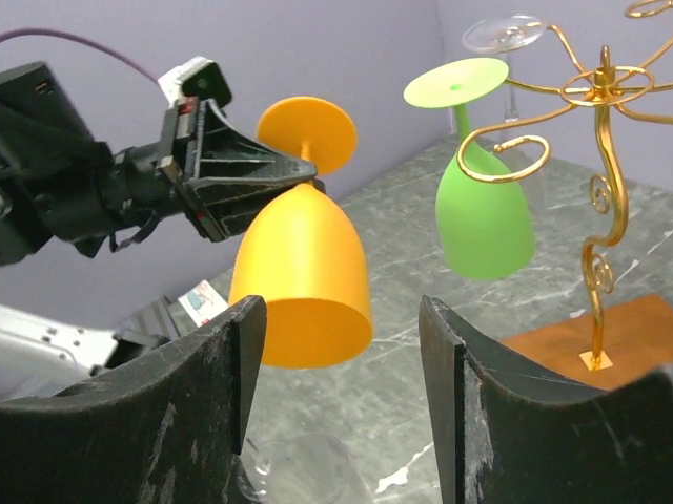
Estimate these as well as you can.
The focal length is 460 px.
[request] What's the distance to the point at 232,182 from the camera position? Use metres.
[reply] About 0.305 m.
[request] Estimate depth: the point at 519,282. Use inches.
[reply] Somewhere near 23.9 in.
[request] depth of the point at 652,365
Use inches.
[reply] Looks like 17.5 in.
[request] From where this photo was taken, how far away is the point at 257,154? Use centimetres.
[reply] The depth is 33.4 cm.
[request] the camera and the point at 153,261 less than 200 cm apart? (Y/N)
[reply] Y
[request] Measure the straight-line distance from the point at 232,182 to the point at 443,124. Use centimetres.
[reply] approx 80.2 cm
